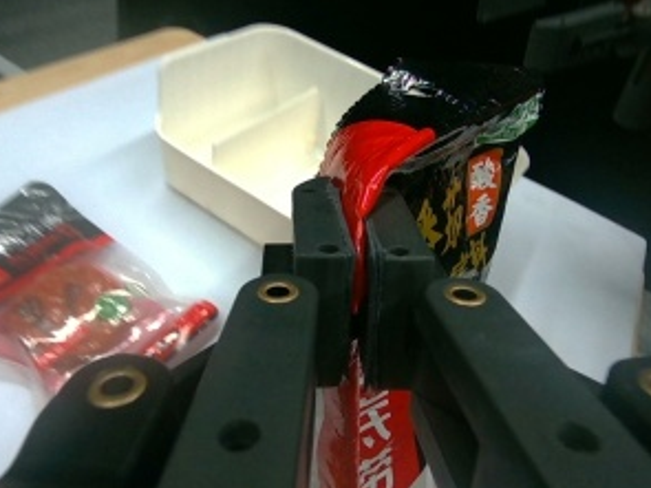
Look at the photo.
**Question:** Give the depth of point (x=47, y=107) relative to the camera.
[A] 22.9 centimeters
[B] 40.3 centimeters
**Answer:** [B]

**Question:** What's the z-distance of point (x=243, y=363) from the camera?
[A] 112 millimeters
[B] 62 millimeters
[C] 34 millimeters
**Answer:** [B]

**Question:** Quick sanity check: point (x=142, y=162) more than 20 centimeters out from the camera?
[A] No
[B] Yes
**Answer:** [B]

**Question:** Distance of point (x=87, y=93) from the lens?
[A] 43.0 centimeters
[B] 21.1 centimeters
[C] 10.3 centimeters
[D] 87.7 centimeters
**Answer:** [A]

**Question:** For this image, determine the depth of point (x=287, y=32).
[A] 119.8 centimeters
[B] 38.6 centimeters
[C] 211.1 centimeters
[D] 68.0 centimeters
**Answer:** [B]

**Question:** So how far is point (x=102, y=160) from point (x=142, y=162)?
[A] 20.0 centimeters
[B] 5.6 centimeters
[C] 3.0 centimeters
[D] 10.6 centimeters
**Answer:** [C]

